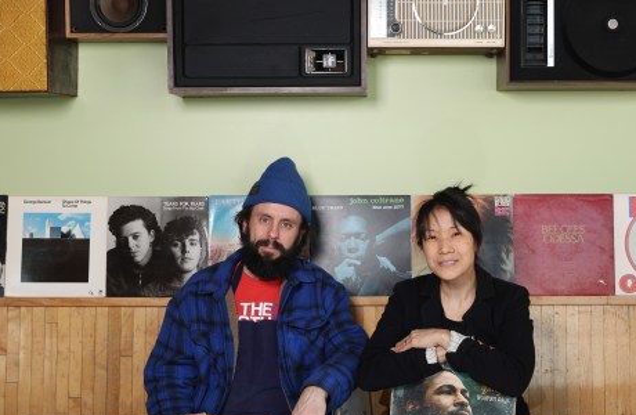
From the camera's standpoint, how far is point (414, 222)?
314 cm

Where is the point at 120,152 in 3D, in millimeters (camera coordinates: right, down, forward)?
(-727, -201, 3259)

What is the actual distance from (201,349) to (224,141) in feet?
2.87

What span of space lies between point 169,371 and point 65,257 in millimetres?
788

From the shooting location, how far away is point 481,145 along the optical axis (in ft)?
10.4

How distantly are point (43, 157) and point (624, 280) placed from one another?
7.16 feet

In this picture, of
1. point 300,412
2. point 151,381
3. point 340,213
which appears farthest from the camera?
point 340,213

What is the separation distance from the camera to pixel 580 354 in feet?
10.1

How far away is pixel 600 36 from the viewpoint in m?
2.86

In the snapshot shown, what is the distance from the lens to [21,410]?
3.22 meters

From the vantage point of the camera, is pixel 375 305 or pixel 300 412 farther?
pixel 375 305

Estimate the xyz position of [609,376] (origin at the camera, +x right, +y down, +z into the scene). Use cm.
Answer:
(105, 61, 307)

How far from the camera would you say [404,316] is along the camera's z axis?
261 centimetres

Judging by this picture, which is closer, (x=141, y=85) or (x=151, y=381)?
(x=151, y=381)

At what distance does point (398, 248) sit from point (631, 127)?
0.96 metres

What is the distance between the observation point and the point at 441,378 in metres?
2.25

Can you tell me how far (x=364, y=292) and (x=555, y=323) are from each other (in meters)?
0.70

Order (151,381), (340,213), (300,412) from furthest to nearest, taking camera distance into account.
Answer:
1. (340,213)
2. (151,381)
3. (300,412)

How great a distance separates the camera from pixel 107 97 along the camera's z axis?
10.7 ft

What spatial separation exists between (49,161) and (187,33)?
0.76 meters

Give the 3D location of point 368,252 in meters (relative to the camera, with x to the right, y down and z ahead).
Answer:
(0.18, 0.16, 3.15)

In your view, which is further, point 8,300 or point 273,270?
point 8,300

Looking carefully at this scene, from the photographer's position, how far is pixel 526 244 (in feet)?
10.2
